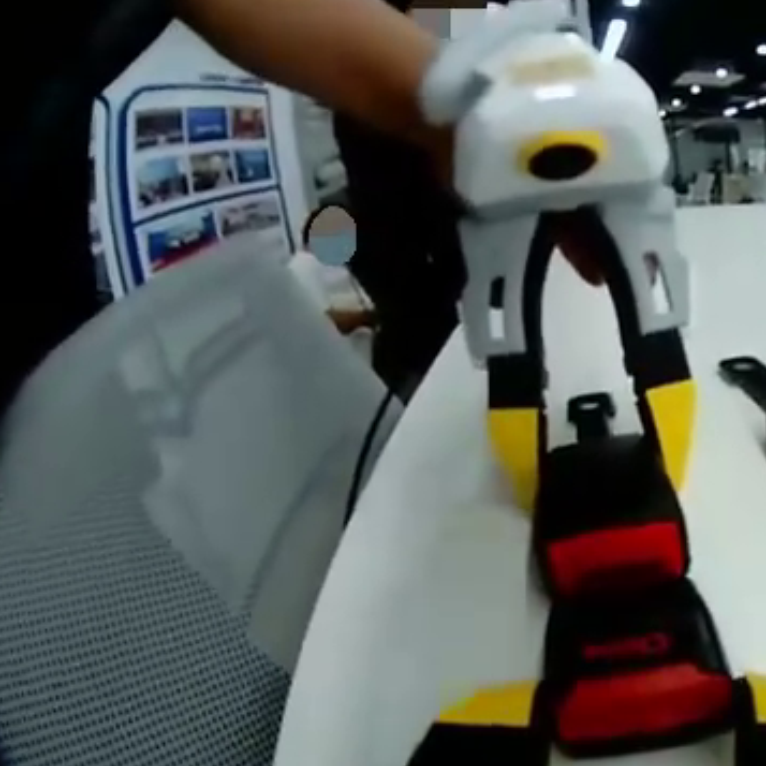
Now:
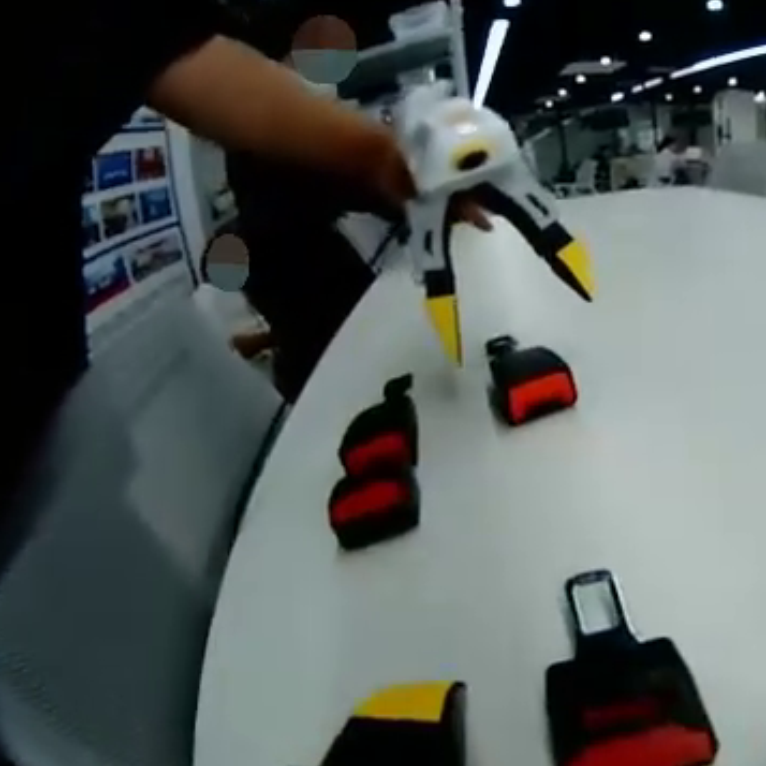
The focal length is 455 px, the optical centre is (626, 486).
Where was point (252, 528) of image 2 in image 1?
[340, 627]
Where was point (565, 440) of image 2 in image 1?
out of view
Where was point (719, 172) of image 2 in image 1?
out of view
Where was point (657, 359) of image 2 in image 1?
out of view
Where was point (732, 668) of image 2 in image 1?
out of view
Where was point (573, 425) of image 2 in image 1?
out of view
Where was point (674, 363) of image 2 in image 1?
out of view
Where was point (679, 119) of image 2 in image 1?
out of view
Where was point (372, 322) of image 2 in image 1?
hidden
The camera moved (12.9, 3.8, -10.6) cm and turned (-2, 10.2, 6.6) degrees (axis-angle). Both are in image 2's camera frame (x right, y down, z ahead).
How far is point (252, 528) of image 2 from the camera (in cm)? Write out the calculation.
In image 1: (340, 627)
Lens distortion: too large to triangulate
Depth by eye ≈ 24.0 cm
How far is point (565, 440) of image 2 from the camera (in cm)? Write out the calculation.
In image 1: out of view, so can't triangulate
Depth by eye ≈ 27.3 cm
